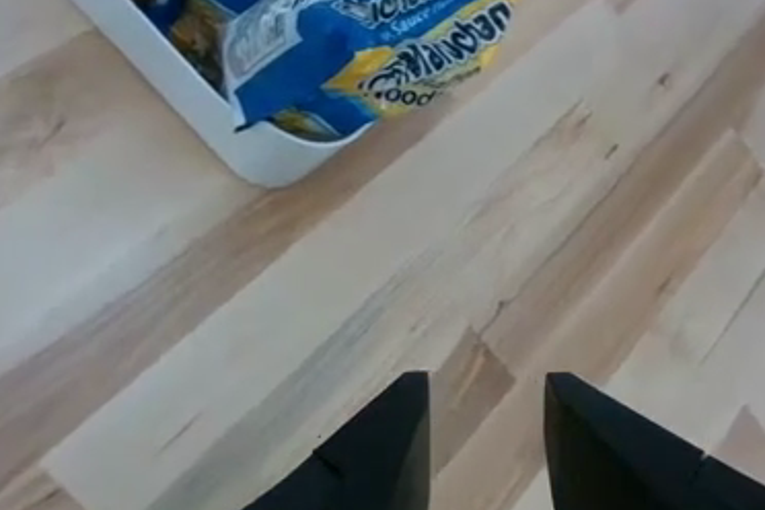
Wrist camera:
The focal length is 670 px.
<question>Along the gripper's pointing direction, would the blue Maruchan noodle packet at (389,42) lie beyond a 20 centimeters advance? Return a boolean.</question>
<answer>false</answer>
<question>In the gripper's frame, what is the left/right and up/down move toward the blue Maruchan noodle packet at (389,42)?</question>
<answer>2.3 centimeters to the left and 5.7 centimeters up.</answer>
